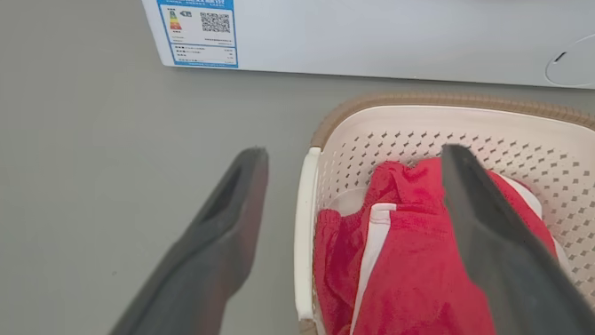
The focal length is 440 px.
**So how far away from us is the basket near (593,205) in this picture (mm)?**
402

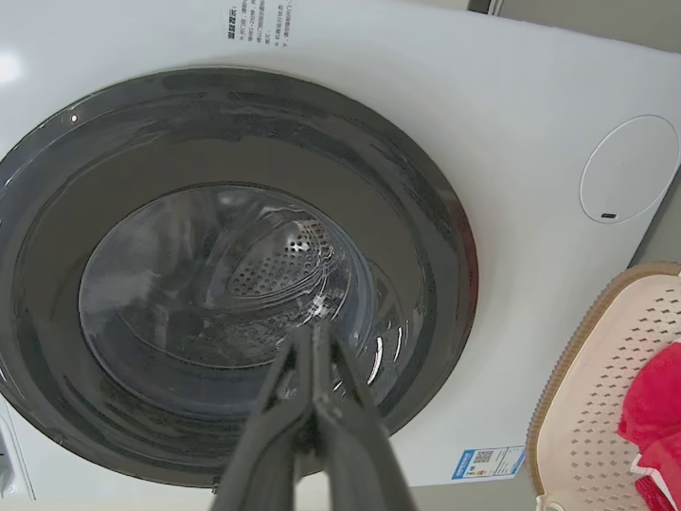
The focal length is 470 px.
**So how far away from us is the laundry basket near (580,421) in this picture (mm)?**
503

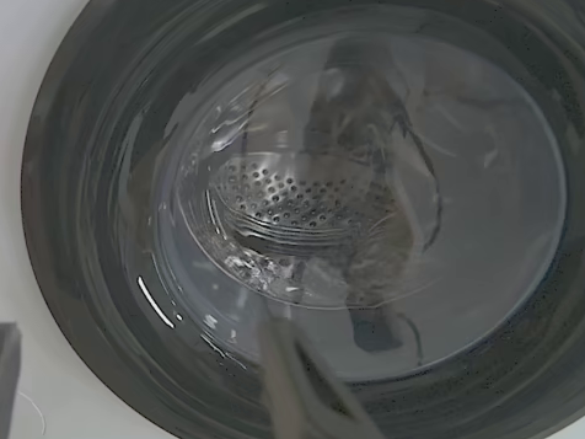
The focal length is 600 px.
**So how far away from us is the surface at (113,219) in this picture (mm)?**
512

